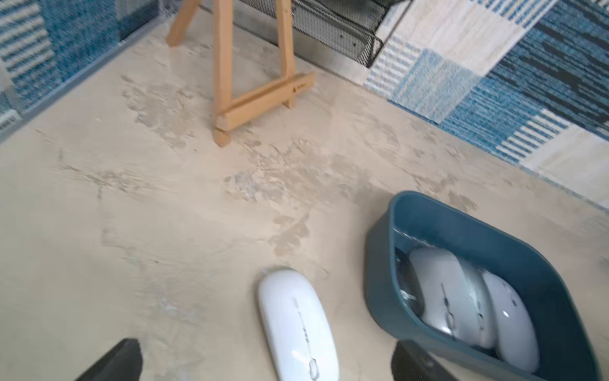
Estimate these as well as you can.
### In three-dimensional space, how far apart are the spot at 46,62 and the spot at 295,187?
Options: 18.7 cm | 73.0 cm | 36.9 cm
36.9 cm

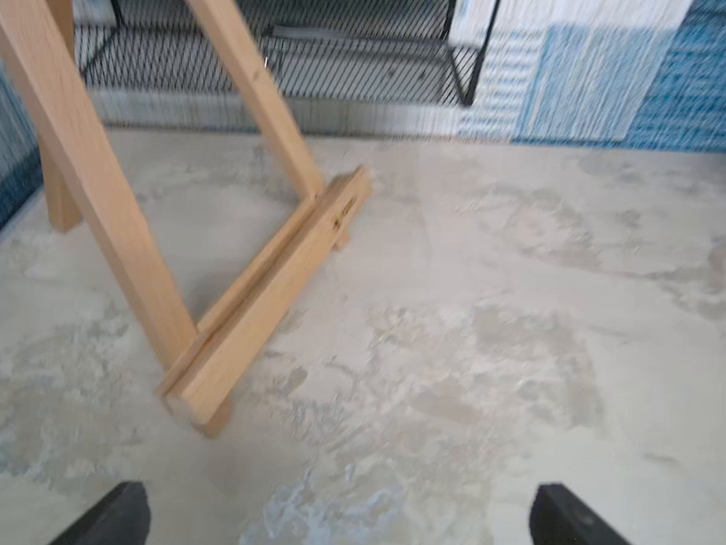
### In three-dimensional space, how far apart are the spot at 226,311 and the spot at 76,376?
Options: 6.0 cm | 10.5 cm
10.5 cm

